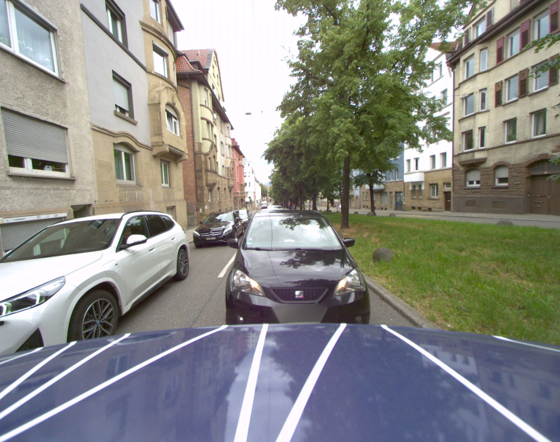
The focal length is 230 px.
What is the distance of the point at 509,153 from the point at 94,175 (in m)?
26.8

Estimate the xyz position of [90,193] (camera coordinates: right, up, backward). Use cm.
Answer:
(-702, 100, -796)

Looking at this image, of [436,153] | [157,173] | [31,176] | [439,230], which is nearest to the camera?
[31,176]

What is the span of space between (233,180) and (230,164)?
2494 millimetres

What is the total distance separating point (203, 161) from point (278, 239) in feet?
63.6

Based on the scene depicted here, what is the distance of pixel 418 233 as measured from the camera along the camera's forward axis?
29.2 feet

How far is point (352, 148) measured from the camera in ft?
26.2

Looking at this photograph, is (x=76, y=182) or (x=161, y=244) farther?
(x=76, y=182)

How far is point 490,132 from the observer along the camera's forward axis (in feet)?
65.2

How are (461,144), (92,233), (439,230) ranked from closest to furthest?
(92,233), (439,230), (461,144)

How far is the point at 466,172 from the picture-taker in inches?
891

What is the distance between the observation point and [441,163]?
25675 mm

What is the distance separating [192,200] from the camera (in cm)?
2197

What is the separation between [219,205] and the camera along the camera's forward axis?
28200 millimetres

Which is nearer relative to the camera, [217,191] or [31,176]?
[31,176]

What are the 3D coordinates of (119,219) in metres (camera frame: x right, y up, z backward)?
(-6.96, 0.08, -9.48)

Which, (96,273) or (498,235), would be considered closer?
(96,273)

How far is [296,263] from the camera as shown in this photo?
9.38 ft

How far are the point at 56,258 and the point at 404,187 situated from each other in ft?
119

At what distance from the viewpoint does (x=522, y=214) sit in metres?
18.0

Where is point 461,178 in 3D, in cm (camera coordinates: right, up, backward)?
(1729, 416, -2322)

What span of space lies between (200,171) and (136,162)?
34.8 ft

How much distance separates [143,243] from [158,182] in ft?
35.3
